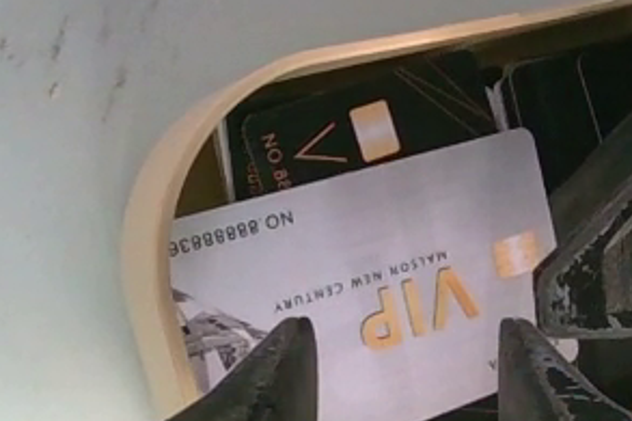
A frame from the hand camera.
Q1. If a hook dragged the black VIP credit card at (413, 111) horizontally until it lined up with the picture's centre, would it move left or right?
Options: left | right
A1. left

Q2. Rotating the picture 90 degrees counterclockwise, which would sit farther left, the pale credit card at (393, 251) or the black VIP credit card at (413, 111)?
Options: the black VIP credit card | the pale credit card
A2. the black VIP credit card

